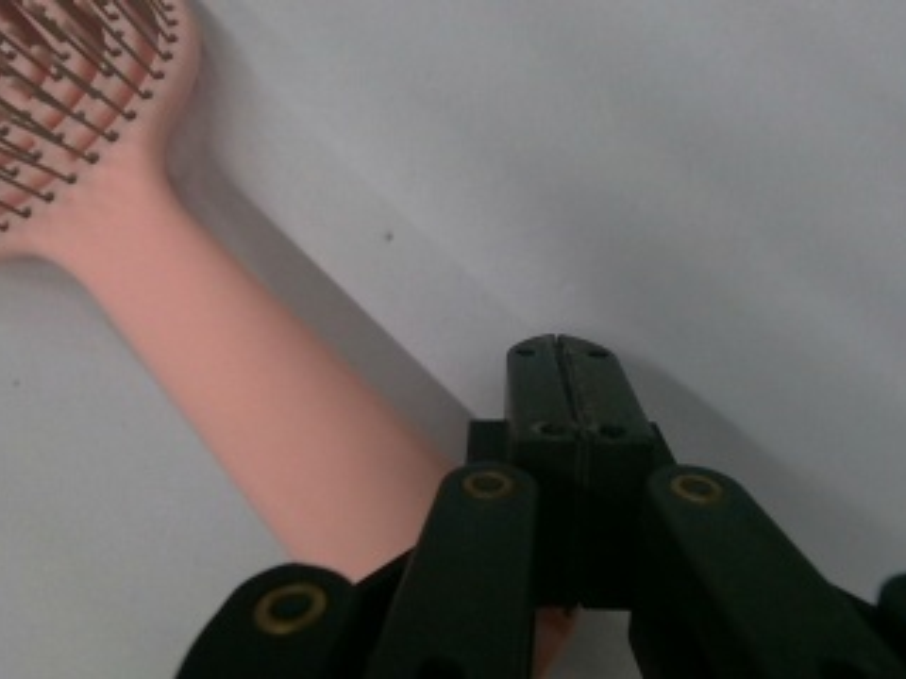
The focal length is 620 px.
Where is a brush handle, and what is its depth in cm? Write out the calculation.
Location: (247, 383)
Edge pixels: (188, 417), (296, 317)
Size in pixels = sqrt((296 - 188)**2 + (417 - 317)**2) = 147 px
Real size ~ 2.4 cm
Depth = focal length * real size / size in pixels = 620 * 2.4 / 147 = 10.1 cm
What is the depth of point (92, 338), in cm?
11.8
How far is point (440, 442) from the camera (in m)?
0.11
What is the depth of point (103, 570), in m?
0.11
